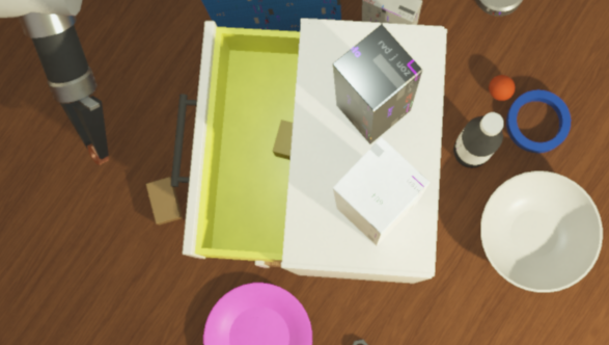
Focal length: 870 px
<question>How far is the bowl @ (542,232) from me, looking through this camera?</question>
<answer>143 cm</answer>
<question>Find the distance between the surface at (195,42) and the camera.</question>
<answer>152 cm</answer>
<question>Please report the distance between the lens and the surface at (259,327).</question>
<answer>144 cm</answer>
